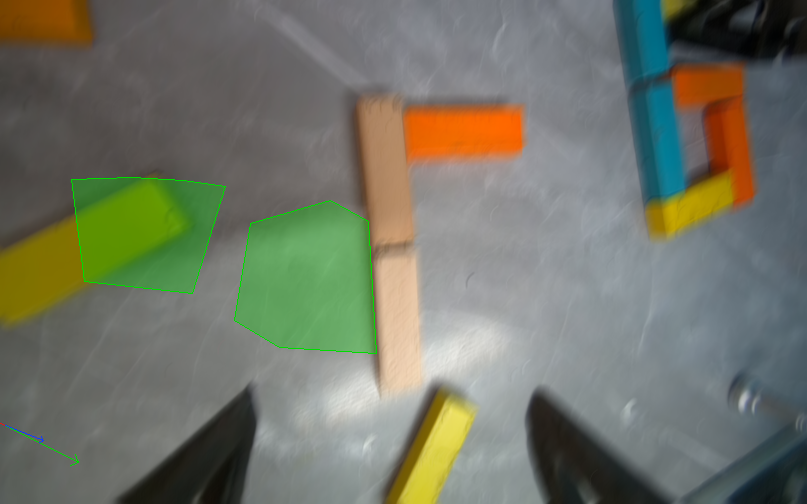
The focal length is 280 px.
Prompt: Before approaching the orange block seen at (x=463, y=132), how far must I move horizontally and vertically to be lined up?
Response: Roughly 1.8 inches to the right and 2.6 inches up.

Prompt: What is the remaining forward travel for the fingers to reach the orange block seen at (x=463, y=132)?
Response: Still 5.5 inches.

